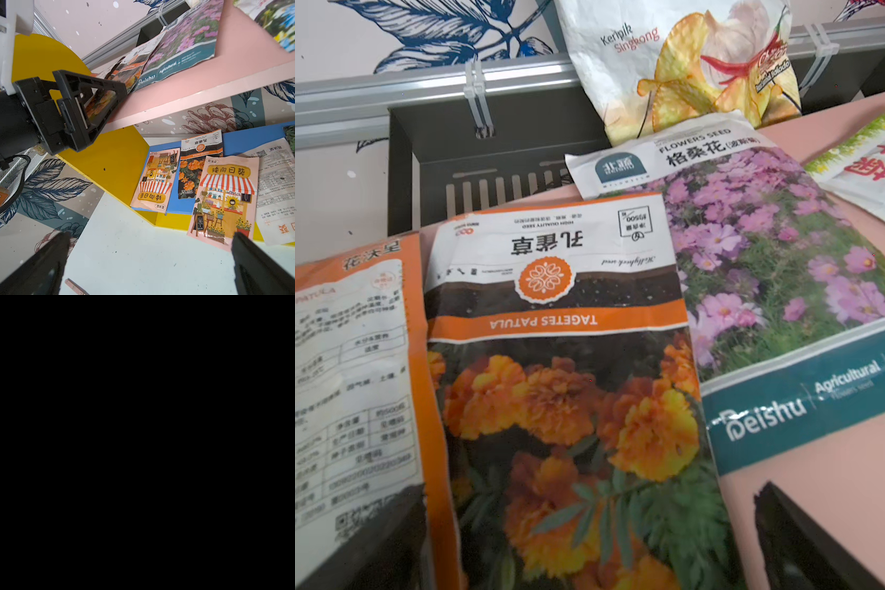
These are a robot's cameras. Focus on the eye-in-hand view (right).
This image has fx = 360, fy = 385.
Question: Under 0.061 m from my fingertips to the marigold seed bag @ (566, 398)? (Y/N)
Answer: Y

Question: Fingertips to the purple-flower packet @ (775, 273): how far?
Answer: About 0.106 m from the purple-flower packet @ (775, 273).

